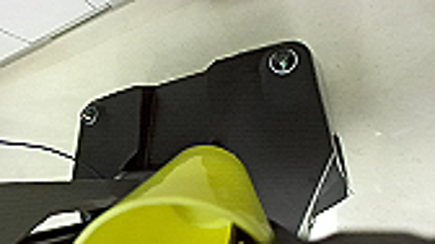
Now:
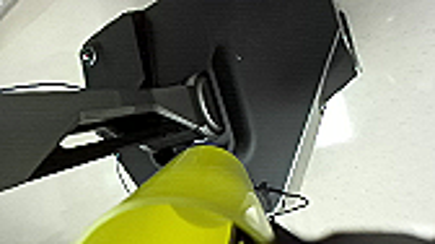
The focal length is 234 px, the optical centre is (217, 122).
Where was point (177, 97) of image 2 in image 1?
hidden
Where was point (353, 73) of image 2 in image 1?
[345, 195]
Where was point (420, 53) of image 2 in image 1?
[408, 178]
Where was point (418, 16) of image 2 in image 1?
[404, 144]
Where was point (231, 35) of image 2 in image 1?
[229, 132]
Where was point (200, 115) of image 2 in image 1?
hidden
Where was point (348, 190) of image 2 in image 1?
out of view
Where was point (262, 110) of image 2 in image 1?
hidden
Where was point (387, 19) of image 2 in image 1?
[376, 140]
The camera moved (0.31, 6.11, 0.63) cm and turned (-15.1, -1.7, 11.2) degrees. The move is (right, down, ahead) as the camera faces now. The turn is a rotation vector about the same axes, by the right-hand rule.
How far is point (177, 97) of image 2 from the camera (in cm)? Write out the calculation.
In image 1: hidden, so can't triangulate
Estimated depth ~ 37.6 cm
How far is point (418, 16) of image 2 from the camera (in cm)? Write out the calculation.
In image 1: (404, 144)
Lens distortion: small
Corrected for the turn = (404, 144) rotated by (15.1, 1.7, -11.2) degrees = (416, 42)
Parallax in y = 42 - 16 = 26 px
Pixels from centre = 42 - 122 = -80 px
Depth = (focal length * move down - pixels from centre * move ahead) / parallax = (234 * 6.11 - (-80) * 0.63) / 26 = (1429.74 - (-50.4)) / 26 = 1480.14 / 26 = 56.9 cm
